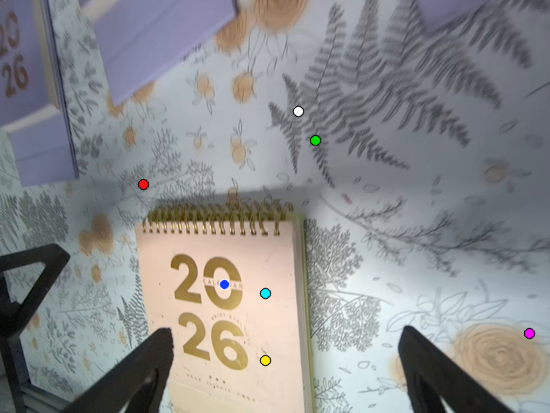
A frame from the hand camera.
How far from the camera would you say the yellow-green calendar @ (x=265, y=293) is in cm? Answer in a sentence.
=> From where the picture was taken, the yellow-green calendar @ (x=265, y=293) is about 15.0 cm away.
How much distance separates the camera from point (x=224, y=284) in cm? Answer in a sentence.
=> Point (x=224, y=284) appears at a camera distance of 16.5 cm.
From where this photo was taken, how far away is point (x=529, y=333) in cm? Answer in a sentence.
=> The distance between the camera and point (x=529, y=333) comes out to 11.4 cm.
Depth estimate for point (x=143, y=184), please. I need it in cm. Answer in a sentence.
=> The distance between the lens and point (x=143, y=184) is 23.3 cm.
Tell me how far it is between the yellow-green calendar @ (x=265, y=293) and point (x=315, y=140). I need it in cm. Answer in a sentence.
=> The real-world distance between the yellow-green calendar @ (x=265, y=293) and point (x=315, y=140) is approximately 9.8 cm.
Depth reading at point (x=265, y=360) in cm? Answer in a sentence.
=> From the lens, point (x=265, y=360) is about 15.7 cm away.
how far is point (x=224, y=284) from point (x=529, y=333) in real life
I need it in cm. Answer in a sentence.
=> The real-world distance between point (x=529, y=333) and point (x=224, y=284) is approximately 17.4 cm.
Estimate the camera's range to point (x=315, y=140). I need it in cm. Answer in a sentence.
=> From where the picture was taken, point (x=315, y=140) is about 15.1 cm away.
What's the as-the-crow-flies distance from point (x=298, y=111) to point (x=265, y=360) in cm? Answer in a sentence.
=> Going straight from point (x=298, y=111) to point (x=265, y=360) covers 15.9 cm.
